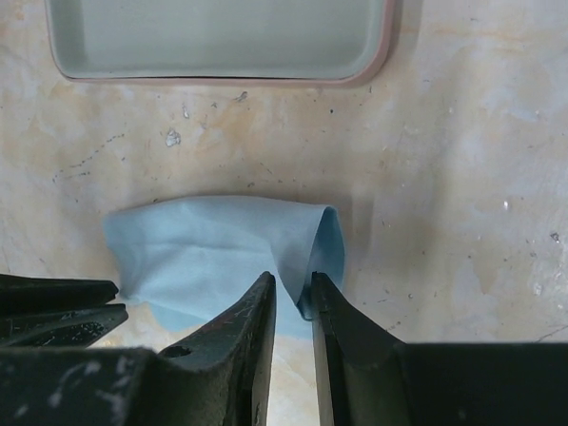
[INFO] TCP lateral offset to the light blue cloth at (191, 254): left 5.2 centimeters
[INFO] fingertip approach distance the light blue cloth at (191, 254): 2.8 centimeters
